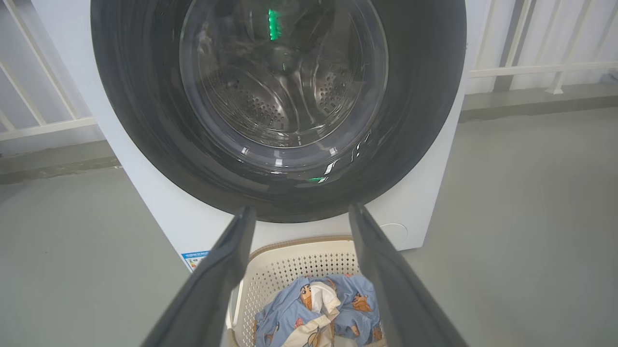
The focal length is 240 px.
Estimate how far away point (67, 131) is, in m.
1.062
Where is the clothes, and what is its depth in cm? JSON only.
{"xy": [359, 294], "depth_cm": 47.1}
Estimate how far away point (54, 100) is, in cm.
94.8
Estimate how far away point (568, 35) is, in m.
1.135
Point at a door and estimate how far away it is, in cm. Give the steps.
Position in the image: (415, 121)
Endpoints: (115, 111), (449, 111)
Size in the image = 449 - 115 = 334 px
True size ≈ 46.2 cm
Depth = focal length × true size / size in the image = 240 × 46.2 / 334 = 33.2 cm
